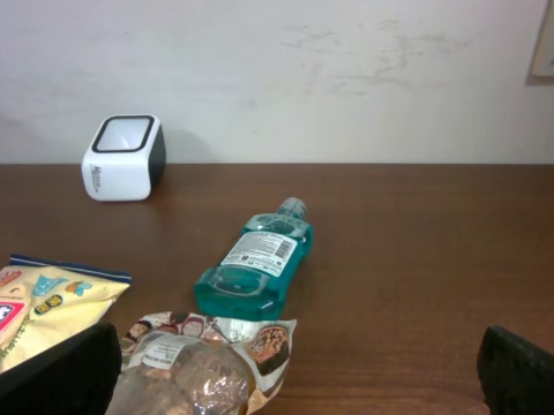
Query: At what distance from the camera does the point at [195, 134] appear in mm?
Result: 628
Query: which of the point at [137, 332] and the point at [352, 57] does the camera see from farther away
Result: point at [352, 57]
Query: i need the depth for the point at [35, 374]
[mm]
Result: 69
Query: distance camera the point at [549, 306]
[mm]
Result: 325
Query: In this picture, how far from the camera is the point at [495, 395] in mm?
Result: 84
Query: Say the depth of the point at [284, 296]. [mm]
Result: 329
